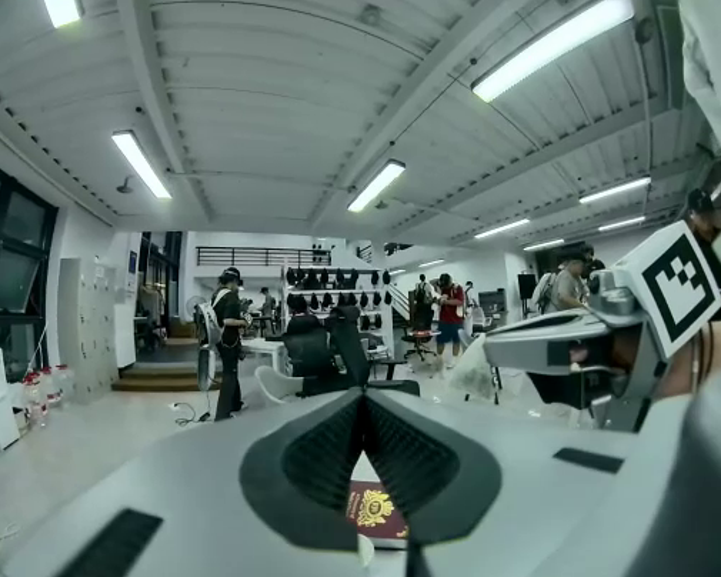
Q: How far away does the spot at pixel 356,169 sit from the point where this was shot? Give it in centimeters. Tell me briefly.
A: Relative to the camera, the spot at pixel 356,169 sits at a depth of 227.8 cm.
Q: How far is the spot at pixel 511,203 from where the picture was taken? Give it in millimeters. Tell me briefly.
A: In this image, the depth of the spot at pixel 511,203 is roughly 3426 mm.
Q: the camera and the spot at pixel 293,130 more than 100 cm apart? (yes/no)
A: Yes.
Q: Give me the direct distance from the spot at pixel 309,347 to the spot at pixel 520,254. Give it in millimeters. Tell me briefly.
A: Going straight from the spot at pixel 309,347 to the spot at pixel 520,254 covers 5367 mm.
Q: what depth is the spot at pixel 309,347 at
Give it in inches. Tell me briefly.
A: From the lens, the spot at pixel 309,347 is about 88.4 in away.
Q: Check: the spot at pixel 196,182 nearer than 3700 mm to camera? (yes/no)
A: Yes.
